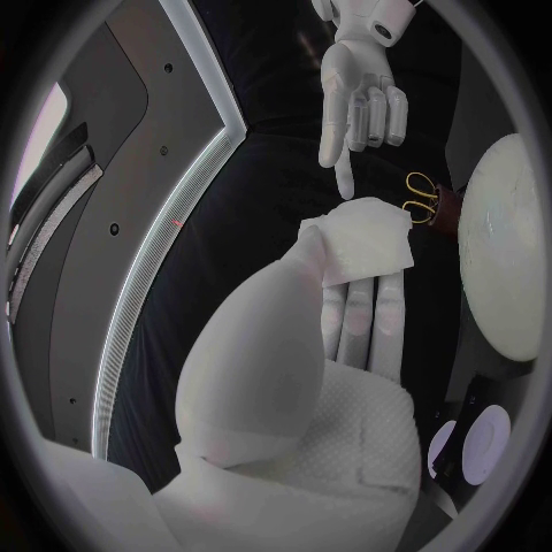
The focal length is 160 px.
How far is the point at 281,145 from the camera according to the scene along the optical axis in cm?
103.2

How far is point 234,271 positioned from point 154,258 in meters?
0.772

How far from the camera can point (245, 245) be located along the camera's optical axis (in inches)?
32.19

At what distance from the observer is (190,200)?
109.5 centimetres

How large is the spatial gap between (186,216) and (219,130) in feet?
2.172

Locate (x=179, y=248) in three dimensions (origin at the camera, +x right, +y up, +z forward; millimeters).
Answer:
(-719, 167, 1018)

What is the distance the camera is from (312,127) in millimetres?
950

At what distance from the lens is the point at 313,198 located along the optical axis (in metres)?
0.777

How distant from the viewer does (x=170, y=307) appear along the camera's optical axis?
862mm

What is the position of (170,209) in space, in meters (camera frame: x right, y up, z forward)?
(-0.825, 0.417, 1.003)

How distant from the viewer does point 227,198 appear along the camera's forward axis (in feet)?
3.327

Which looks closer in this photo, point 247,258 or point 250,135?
point 247,258

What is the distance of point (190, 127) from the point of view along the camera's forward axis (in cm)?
89.6

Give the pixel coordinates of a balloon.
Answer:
(506, 254)

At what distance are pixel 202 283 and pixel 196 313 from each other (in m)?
0.141

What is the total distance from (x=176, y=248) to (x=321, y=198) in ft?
3.418

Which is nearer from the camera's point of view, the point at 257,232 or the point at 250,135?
the point at 257,232
